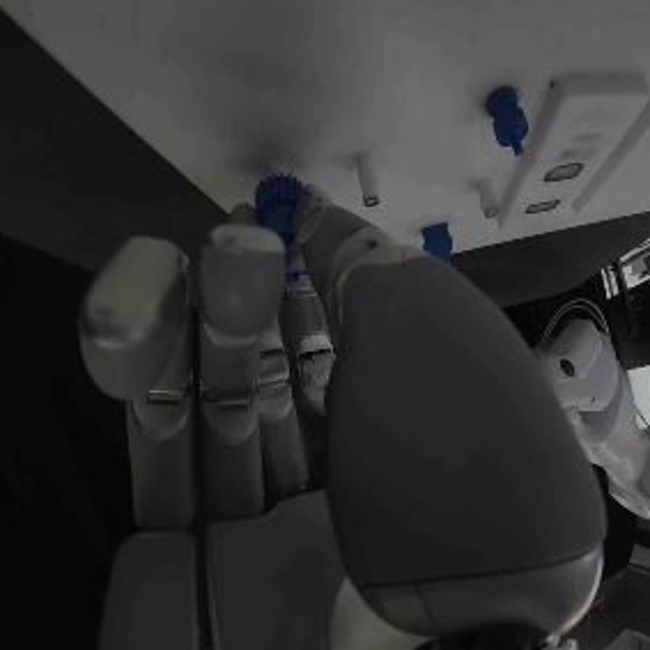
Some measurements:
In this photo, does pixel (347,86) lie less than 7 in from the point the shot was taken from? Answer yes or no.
Yes.
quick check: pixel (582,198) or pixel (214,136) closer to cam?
It's pixel (214,136).
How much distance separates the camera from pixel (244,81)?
Approximately 3.4 in.
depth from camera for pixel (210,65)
Roughly 3.1 in from the viewpoint.
